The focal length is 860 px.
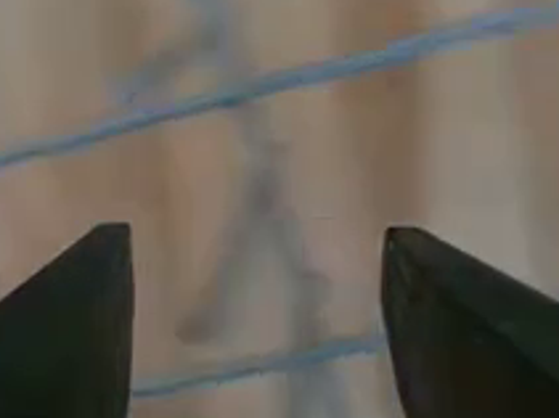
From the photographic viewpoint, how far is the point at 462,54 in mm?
226

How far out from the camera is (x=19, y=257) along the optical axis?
0.255 meters

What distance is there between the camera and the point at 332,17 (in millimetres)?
225

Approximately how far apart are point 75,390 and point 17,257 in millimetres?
194

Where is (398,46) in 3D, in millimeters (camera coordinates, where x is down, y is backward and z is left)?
(-43, -226, -31)

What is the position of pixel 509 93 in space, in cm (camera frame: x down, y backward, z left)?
(-3.0, -22.8, -5.9)

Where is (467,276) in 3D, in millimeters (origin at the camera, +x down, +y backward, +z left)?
(7, -94, -19)

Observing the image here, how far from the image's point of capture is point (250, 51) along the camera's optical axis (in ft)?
0.751

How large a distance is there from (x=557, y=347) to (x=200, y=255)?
178mm

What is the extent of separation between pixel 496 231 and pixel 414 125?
3.6 centimetres

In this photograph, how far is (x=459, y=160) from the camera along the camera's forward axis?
0.769 ft

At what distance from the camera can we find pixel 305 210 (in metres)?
0.242

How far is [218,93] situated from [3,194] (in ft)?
0.236

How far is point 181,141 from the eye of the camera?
23.8 centimetres

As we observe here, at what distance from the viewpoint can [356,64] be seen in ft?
0.749

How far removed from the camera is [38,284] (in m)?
0.085

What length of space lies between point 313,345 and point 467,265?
0.531ft

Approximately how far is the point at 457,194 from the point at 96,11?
109 mm
